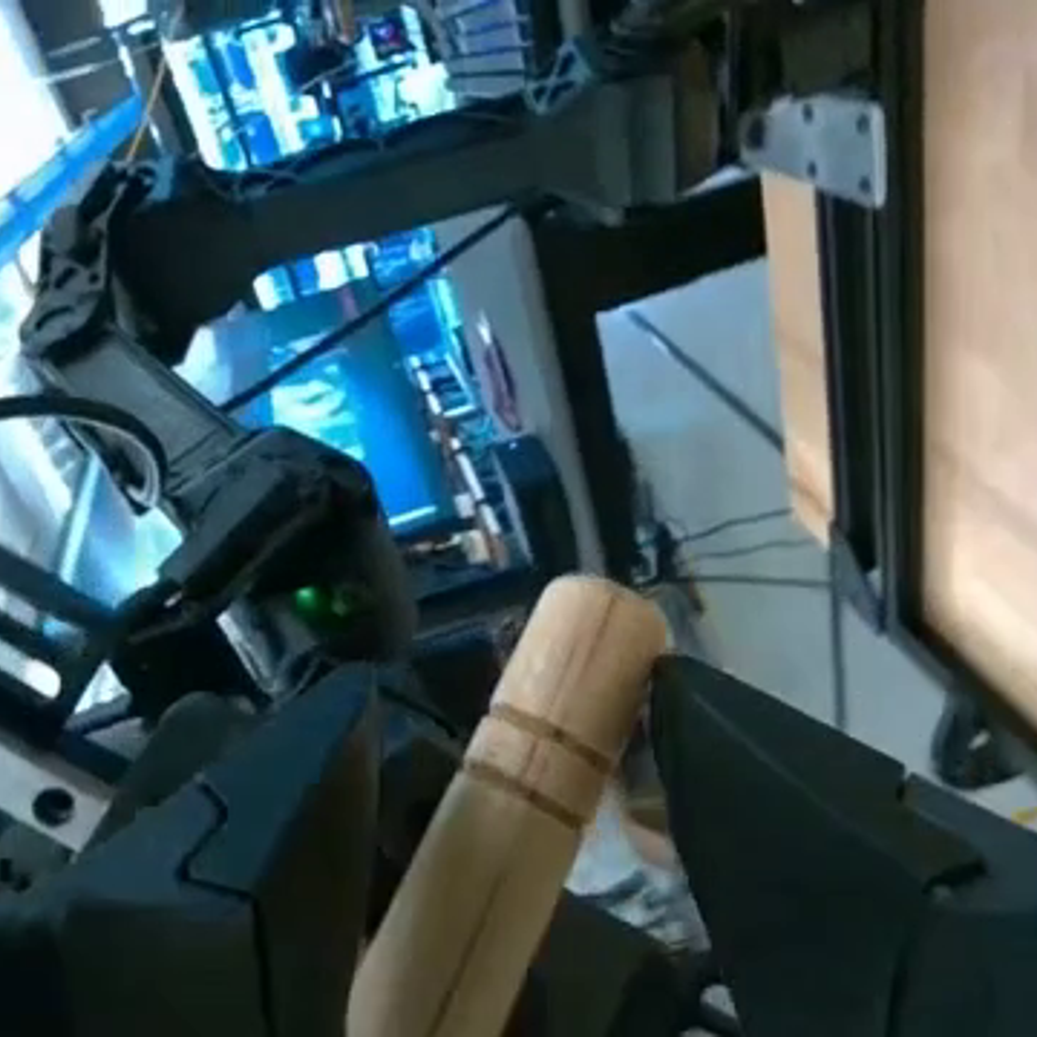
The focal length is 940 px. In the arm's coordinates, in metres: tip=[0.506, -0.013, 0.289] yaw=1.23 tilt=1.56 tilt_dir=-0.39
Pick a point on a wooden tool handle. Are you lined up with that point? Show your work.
Wooden tool handle: at (459, 934)
Where the gripper would land if lowered straight down: (550, 678)
Error right in the image: about 0.017 m, after correcting for the viewing angle (in raw pixels, the point is left of the landing spot)
Error up in the image: about 0.017 m, after correcting for the viewing angle (in raw pixels, the point is below the landing spot)
Image right, in the arm's axes = (cos(yaw), sin(yaw)) = (cos(1.23), sin(1.23)) = (0.334, 0.942)
Image up, in the arm's axes = (-sin(yaw), cos(yaw)) = (-0.942, 0.334)
Move = error right * image right + error up * image up = 0.017 * (0.334, 0.942) + 0.017 * (-0.942, 0.334) = (-0.010, 0.022) m
Target = tip + move = (0.506, -0.013) + (-0.010, 0.022) = (0.496, 0.009) m
Length of the move = sqrt((-0.010)^2 + 0.022^2) = 0.024 m
Lined up (within 0.02 m)? 0.024 >= 0.02, so no
